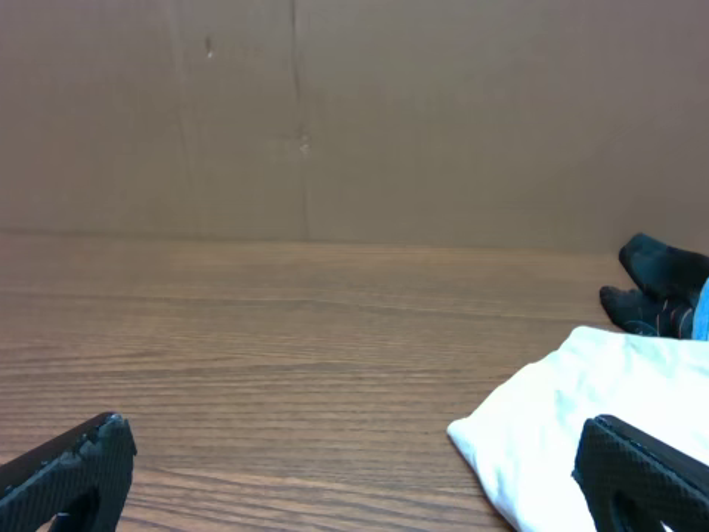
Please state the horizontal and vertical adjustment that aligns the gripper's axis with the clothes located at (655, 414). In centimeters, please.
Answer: Right: 18.9cm, then down: 14.0cm
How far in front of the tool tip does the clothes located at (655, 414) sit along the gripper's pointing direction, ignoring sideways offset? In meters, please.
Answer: About 0.164m
